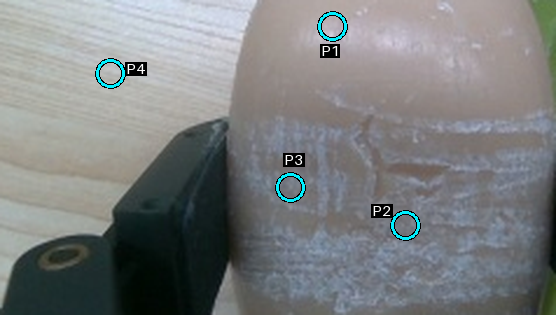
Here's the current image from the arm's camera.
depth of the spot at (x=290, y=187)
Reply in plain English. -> Approximately 7.7 centimeters.
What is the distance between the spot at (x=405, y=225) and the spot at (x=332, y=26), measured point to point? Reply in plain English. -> Best guess: 3.0 centimeters.
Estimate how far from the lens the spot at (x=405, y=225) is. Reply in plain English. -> 7.3 centimeters or so.
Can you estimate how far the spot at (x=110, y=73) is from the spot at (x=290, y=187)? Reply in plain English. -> Estimated: 12.3 centimeters.
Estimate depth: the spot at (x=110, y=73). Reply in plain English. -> I'd estimate 18.0 centimeters.
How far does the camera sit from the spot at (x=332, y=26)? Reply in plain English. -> Depth: 6.6 centimeters.
